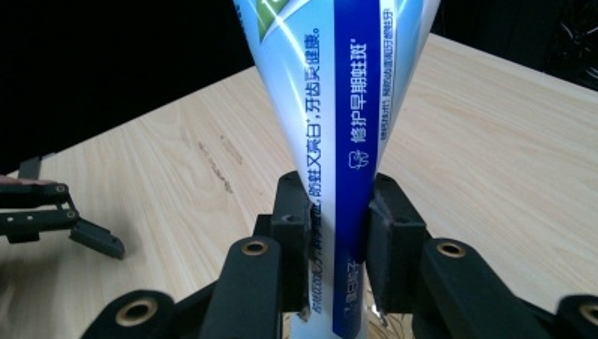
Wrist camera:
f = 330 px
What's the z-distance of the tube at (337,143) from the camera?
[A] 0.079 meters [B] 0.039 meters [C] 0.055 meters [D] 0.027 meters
[A] 0.079 meters

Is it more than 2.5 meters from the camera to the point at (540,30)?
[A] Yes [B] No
[B] No

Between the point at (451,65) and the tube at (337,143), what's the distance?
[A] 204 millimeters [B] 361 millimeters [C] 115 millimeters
[B] 361 millimeters

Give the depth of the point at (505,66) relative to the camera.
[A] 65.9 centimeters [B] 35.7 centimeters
[B] 35.7 centimeters

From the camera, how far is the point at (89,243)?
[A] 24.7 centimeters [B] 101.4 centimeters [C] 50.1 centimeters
[A] 24.7 centimeters

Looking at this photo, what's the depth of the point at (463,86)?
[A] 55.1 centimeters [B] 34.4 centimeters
[B] 34.4 centimeters

